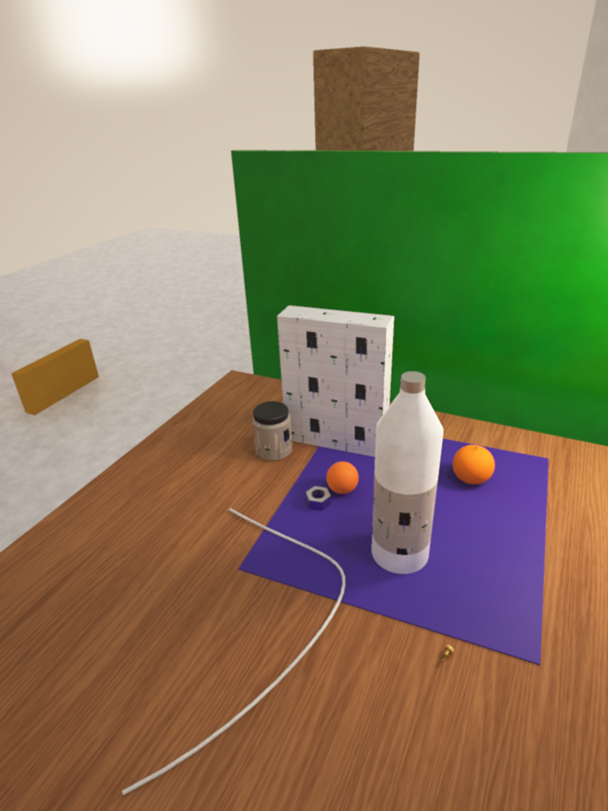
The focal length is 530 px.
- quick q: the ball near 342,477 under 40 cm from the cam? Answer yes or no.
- no
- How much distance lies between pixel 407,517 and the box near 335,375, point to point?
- Estimated: 33.4 cm.
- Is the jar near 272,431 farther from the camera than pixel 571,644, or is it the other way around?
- The jar near 272,431 is the more distant one.
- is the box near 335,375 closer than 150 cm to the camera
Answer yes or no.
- yes
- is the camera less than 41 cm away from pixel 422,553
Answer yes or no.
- no
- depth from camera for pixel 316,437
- It's 106.5 cm away.
